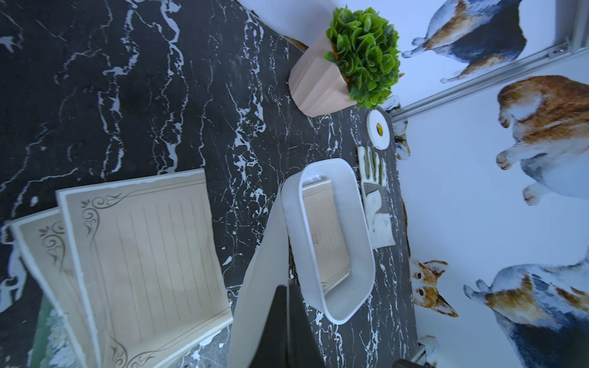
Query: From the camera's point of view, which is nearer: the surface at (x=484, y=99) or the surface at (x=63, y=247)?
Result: the surface at (x=63, y=247)
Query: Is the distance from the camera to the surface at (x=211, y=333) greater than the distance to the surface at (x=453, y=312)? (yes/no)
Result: no
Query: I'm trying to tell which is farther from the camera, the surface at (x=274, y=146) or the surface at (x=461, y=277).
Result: the surface at (x=461, y=277)
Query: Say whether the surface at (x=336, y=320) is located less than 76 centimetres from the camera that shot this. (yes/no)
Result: yes
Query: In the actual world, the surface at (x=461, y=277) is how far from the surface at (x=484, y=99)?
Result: approx. 49.8 centimetres
